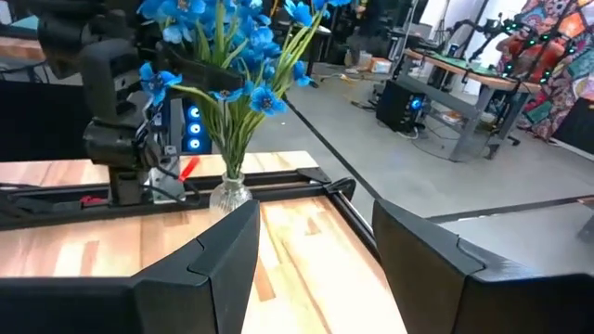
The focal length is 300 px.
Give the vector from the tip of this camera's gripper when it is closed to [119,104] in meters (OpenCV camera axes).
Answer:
(-0.160, -0.069, 0.144)

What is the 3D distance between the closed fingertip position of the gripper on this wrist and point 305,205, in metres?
0.49

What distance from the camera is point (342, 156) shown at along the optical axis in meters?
2.66

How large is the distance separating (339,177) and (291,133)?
79.3 centimetres

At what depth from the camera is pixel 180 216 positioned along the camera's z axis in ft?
1.66

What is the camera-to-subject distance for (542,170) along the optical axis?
3.18 m

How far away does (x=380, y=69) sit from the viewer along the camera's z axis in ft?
15.68

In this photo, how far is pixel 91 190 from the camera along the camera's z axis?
489mm

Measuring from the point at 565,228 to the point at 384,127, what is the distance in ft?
5.98

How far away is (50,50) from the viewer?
0.976 ft

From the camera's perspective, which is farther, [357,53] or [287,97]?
[357,53]

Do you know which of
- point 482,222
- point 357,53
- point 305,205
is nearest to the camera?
point 305,205

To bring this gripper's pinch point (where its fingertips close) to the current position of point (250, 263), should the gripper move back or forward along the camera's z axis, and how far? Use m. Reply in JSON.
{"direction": "back", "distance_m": 0.020}

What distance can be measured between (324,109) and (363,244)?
3192mm

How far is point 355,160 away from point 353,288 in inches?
88.10

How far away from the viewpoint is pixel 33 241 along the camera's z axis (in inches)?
16.18

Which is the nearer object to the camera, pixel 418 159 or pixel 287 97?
pixel 418 159

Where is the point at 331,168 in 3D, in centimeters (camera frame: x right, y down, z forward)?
(29.1, 3.8, 244.1)

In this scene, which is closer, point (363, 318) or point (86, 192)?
point (363, 318)

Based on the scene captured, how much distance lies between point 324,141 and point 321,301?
2.50m

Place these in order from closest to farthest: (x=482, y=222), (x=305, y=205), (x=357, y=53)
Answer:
(x=305, y=205) < (x=482, y=222) < (x=357, y=53)

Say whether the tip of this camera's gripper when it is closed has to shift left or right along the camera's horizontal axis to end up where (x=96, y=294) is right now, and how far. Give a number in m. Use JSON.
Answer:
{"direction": "left", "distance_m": 0.033}

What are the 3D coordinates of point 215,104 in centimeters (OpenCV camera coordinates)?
(-8.3, -6.2, 31.3)

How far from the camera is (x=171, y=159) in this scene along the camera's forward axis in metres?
0.58

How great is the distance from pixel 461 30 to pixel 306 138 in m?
2.18

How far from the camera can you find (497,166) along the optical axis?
10.074 feet

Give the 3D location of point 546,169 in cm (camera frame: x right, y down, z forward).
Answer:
(271.8, 6.3, 323.1)
